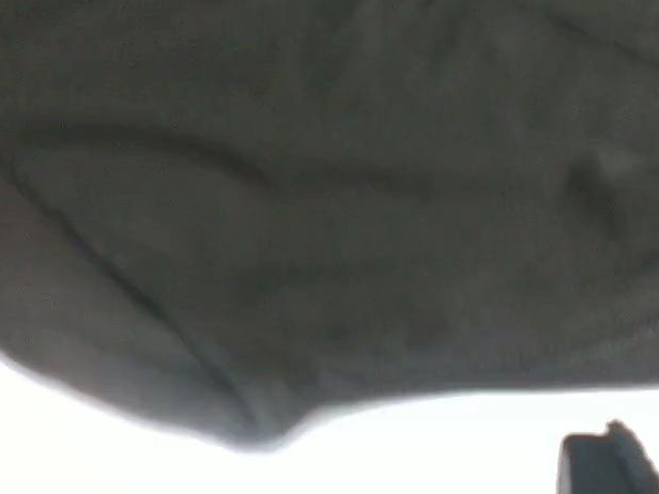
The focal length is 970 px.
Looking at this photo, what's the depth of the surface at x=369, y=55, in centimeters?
33.5 cm.
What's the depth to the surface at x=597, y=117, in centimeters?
33.7 cm.
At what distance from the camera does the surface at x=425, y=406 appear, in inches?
12.4 in.
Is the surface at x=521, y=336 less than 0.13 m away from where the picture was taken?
No.
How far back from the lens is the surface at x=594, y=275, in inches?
12.7 in.
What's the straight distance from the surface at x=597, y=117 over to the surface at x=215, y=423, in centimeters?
16.8 cm.
